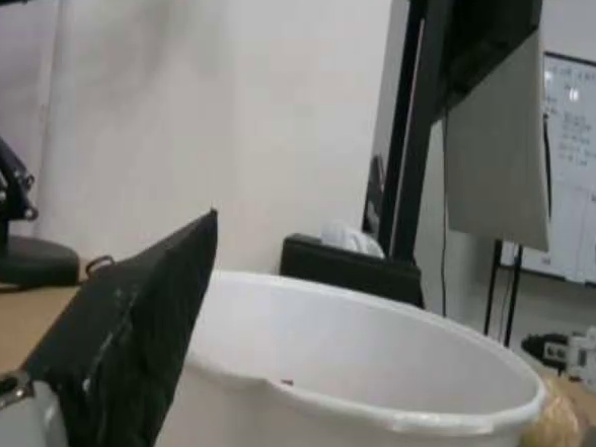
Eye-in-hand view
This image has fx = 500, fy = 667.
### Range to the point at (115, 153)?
The depth is 0.869 m.

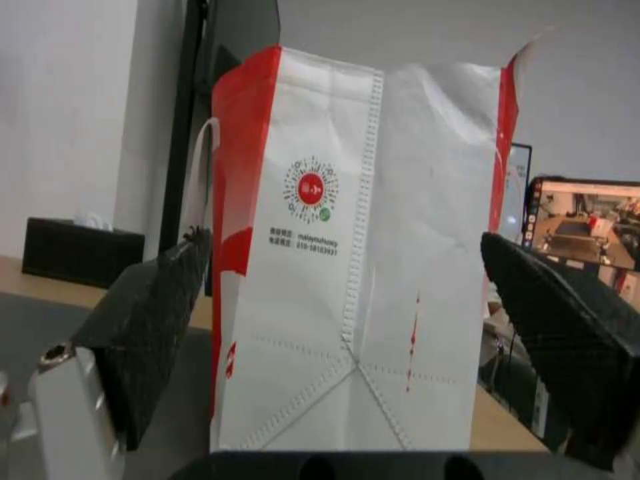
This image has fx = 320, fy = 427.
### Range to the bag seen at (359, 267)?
The depth is 0.249 m.

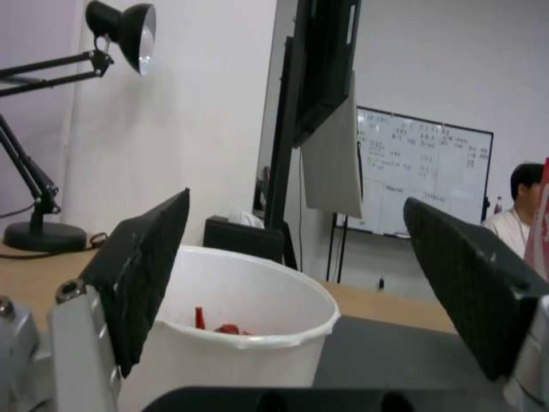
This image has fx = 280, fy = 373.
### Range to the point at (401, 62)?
The depth is 2.877 m.

